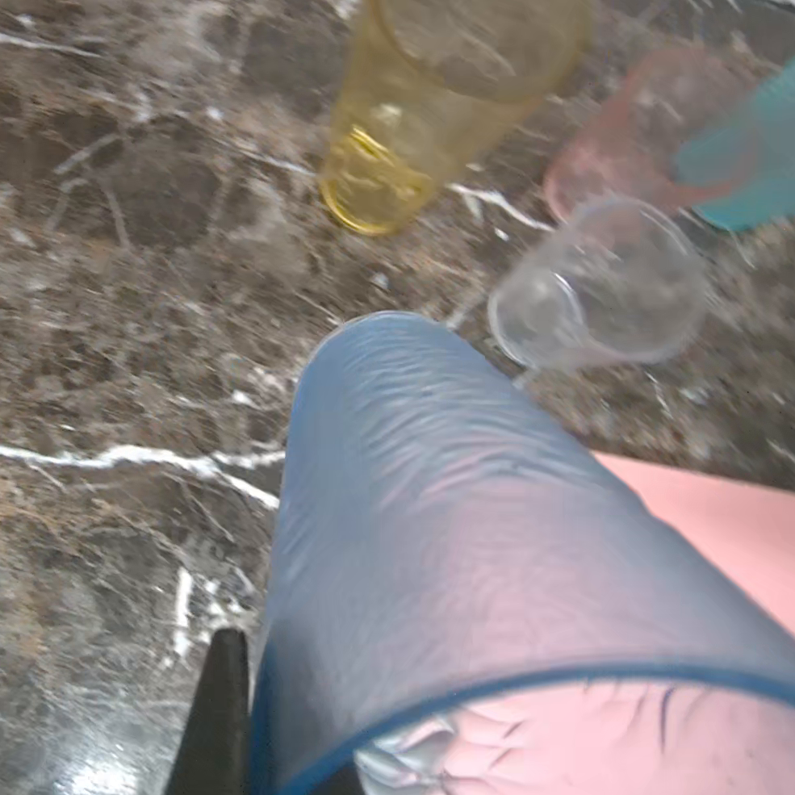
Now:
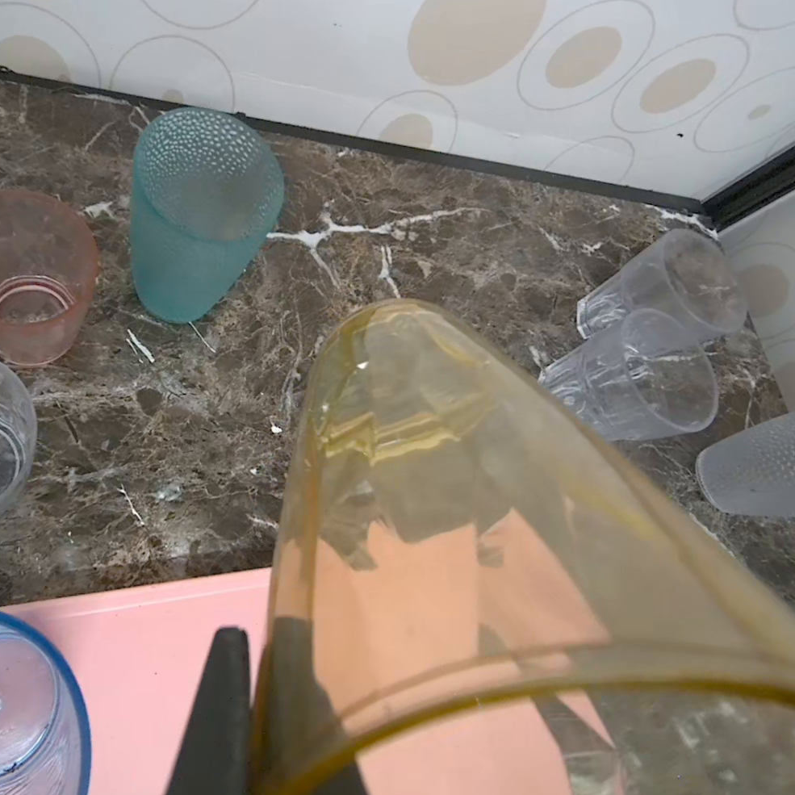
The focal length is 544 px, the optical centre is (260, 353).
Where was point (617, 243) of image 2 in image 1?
out of view
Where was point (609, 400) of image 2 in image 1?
out of view
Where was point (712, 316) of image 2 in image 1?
out of view
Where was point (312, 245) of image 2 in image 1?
out of view
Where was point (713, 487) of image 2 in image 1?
out of view
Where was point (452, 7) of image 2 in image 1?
out of view
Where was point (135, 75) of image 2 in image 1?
out of view
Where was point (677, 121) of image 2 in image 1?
out of view
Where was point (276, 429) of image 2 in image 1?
out of view
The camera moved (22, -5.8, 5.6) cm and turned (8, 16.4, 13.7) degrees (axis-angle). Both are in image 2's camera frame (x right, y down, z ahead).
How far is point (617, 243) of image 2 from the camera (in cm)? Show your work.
Match in image 1: out of view, so can't triangulate
Depth ≈ 54.5 cm
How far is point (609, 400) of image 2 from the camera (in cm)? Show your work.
Match in image 1: out of view, so can't triangulate
Depth ≈ 37.6 cm
